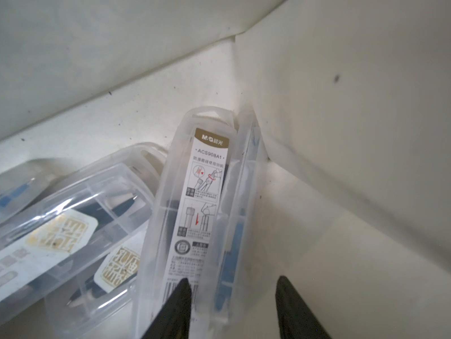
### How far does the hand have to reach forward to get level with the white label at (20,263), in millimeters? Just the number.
9

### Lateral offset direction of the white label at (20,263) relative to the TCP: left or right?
left

